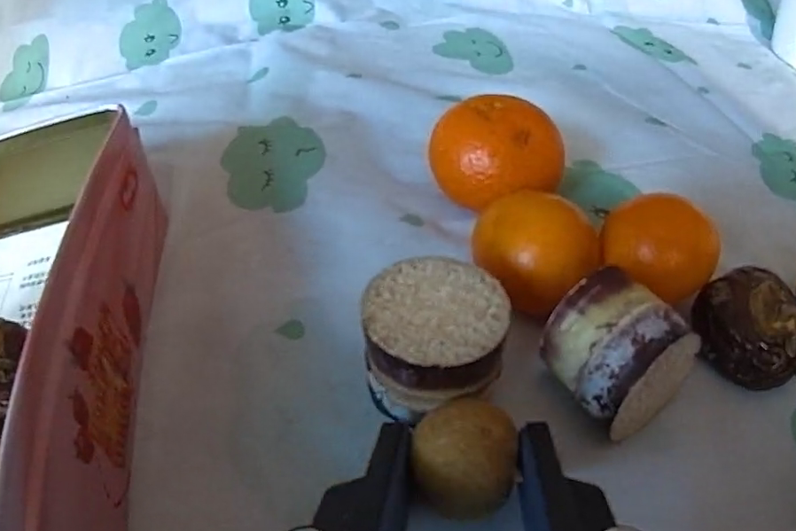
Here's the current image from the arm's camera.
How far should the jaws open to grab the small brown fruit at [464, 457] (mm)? 22 mm
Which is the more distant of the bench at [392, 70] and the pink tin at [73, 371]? the bench
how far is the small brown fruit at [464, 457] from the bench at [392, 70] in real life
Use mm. 219 mm
